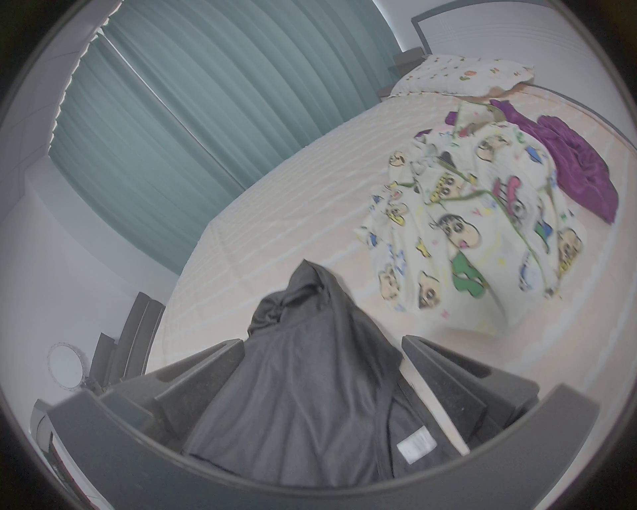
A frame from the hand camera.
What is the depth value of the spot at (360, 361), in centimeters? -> Approximately 15.0 centimeters.
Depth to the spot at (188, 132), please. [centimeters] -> Approximately 97.1 centimeters.
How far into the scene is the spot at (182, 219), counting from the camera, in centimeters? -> Approximately 149.2 centimeters.
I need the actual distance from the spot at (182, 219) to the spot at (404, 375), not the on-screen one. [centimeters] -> Approximately 208.2 centimeters.
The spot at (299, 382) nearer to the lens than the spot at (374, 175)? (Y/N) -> Y.
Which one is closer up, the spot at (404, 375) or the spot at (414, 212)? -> The spot at (404, 375).
